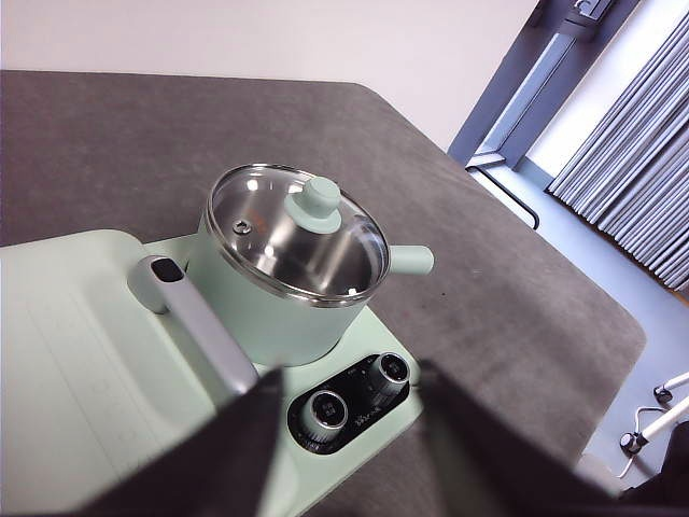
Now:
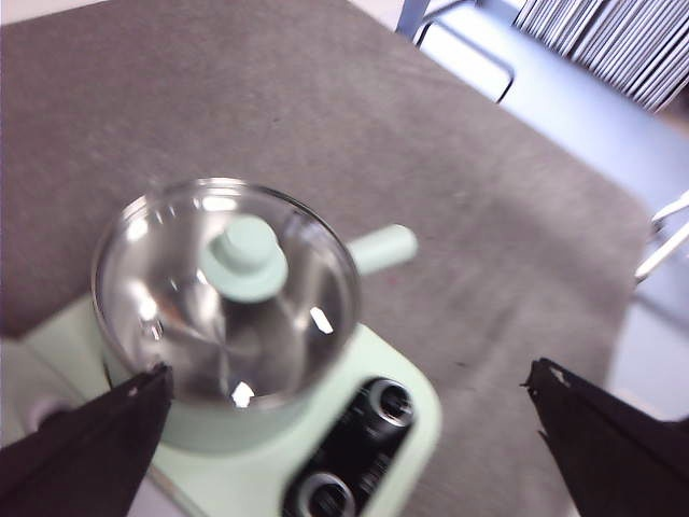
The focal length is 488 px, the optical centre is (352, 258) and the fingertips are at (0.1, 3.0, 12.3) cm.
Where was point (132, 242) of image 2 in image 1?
[239, 185]
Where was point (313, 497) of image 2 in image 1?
[318, 397]
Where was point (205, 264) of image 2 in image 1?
[287, 205]
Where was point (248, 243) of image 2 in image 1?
[322, 191]
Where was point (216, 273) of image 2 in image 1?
[294, 208]
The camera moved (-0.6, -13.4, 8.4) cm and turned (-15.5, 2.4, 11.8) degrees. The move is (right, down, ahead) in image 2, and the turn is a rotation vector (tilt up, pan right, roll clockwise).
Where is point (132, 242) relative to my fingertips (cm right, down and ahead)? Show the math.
Same point in image 1: (239, 185)
Lens distortion: small
With the camera's turn undone = (239, 185) rotated by (15.5, -2.4, -11.8) degrees = (180, 70)
Shift in y = 70 - 242 = -172 px
Pixels from centre = 70 - 258 = -188 px
Depth = (focal length × move down - pixels from centre × move ahead) / shift = (488 × (-13.4) - (-188) × 8.4) / (-172) = (-6539.2 - (-1579.2)) / (-172) = -4960 / (-172) = 28.8 cm
Right of the camera = (x - centre x) × depth / focal length = (132 - 352) × 28.8 / 488 = -13.0 cm
Down from the camera = (y - centre y) × depth / focal length = (242 - 258) × 28.8 / 488 = -0.9 cm
From the fingertips = (right, down, depth) - fingertips = (-13.0, -0.9, 28.8) - (0.1, 3.0, 12.3) = (-13.1, -3.9, 16.5) cm
Would closing now pinch that exact spot? no
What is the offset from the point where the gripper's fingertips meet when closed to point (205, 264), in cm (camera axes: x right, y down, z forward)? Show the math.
Same point in image 1: (287, 205)
Lens distortion: small
With the camera's turn undone = (287, 205) rotated by (15.5, -2.4, -11.8) degrees = (237, 82)
Shift in y = 82 - 264 = -182 px
Pixels from centre = 82 - 258 = -176 px
Depth = (focal length × move down - pixels from centre × move ahead) / shift = (488 × (-13.4) - (-176) × 8.4) / (-182) = (-6539.2 - (-1478.4)) / (-182) = -5060.8 / (-182) = 27.8 cm
Right of the camera = (x - centre x) × depth / focal length = (205 - 352) × 27.8 / 488 = -8.4 cm
Down from the camera = (y - centre y) × depth / focal length = (264 - 258) × 27.8 / 488 = 0.3 cm
From the fingertips = (right, down, depth) - fingertips = (-8.4, 0.3, 27.8) - (0.1, 3.0, 12.3) = (-8.5, -2.7, 15.5) cm
Would closing now pinch that exact spot? no
